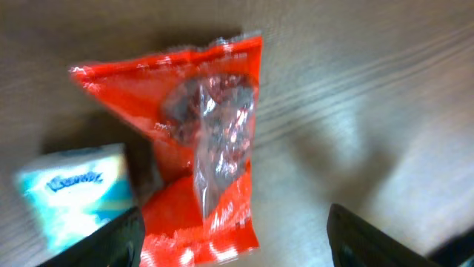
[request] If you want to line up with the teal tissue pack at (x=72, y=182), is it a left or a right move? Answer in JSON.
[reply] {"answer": "left"}
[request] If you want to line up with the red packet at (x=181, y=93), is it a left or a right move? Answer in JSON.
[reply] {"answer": "left"}
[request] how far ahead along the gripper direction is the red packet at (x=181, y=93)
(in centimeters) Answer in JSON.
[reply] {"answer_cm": 6}
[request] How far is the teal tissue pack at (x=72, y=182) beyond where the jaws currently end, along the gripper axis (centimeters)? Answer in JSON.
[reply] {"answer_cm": 4}
